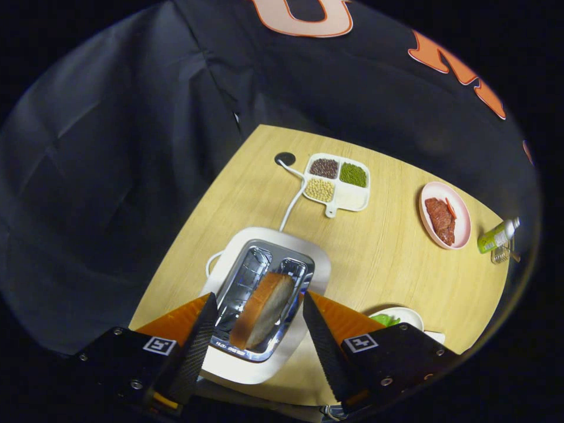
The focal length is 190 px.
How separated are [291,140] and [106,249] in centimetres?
83.7

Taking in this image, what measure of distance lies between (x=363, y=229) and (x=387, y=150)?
0.40 meters

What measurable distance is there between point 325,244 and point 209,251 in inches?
9.60

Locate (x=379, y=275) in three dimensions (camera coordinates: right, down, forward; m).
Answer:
(0.200, 0.144, 0.333)

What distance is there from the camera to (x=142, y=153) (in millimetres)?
596

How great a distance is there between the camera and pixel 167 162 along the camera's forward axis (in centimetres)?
69.5

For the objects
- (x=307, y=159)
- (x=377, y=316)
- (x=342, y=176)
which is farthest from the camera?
(x=307, y=159)

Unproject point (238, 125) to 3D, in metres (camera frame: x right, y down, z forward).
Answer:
(-0.183, -0.450, 0.777)

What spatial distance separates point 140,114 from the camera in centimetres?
48.5

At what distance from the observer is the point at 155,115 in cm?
53.2

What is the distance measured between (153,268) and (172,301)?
0.61 m

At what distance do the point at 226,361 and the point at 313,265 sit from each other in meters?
0.16

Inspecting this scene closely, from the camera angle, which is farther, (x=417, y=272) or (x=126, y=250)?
(x=126, y=250)

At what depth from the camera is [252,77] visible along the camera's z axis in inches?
23.25

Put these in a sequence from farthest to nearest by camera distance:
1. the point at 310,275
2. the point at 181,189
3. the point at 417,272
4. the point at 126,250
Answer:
the point at 181,189 > the point at 126,250 > the point at 417,272 > the point at 310,275

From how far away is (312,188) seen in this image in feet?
1.44

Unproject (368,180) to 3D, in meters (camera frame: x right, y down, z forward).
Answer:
(0.213, -0.088, 0.438)

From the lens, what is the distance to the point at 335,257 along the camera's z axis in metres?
0.36

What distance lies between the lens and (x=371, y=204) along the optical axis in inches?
16.57

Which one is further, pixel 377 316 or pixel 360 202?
pixel 360 202

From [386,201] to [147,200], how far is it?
2.876 ft

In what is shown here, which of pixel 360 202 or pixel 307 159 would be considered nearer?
pixel 360 202

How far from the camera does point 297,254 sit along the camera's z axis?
0.677 ft
